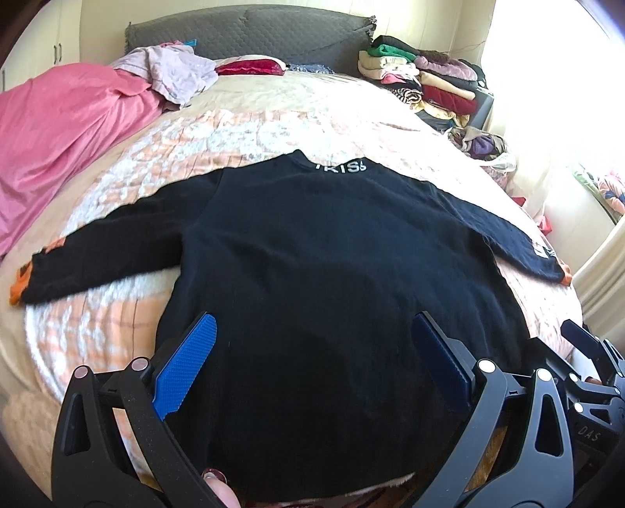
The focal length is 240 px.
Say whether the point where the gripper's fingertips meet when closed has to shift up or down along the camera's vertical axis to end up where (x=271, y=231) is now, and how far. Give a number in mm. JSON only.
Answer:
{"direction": "up", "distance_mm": 55}

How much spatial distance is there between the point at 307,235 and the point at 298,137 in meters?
0.311

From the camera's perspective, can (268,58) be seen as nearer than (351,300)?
No

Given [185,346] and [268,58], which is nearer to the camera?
[185,346]

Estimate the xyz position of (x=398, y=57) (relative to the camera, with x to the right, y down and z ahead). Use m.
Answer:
(0.627, -1.394, 1.257)

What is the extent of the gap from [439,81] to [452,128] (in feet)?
1.222

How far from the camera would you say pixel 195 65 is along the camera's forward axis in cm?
100.8

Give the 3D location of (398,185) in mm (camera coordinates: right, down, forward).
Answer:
(146, -108, 379)

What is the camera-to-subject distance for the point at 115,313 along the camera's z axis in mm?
169

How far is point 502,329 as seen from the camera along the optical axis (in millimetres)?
217

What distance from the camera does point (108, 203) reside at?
0.274 m

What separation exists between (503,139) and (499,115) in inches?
11.09

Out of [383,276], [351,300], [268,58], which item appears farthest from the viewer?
[268,58]

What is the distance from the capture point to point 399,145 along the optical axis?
0.554 m

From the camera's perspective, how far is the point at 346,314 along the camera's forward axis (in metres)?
0.208

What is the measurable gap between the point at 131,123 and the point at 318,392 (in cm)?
77.3

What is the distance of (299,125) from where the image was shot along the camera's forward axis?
1.773 feet

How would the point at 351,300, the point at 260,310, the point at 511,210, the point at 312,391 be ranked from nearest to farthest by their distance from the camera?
the point at 312,391 → the point at 260,310 → the point at 351,300 → the point at 511,210

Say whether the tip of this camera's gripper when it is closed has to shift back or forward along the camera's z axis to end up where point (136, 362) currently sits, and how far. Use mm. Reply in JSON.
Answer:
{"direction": "back", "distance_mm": 68}

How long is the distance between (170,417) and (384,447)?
17.8 centimetres

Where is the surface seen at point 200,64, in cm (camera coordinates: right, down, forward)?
(-69.2, -113.9, 104.0)

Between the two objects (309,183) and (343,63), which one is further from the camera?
(343,63)

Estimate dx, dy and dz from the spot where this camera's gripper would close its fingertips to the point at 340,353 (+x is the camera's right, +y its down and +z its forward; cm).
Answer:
(2.3, 5.2, 5.6)

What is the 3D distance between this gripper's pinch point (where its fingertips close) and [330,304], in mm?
85

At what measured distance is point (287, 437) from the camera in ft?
0.470

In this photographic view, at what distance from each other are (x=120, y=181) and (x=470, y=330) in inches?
22.21

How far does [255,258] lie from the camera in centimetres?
23.6
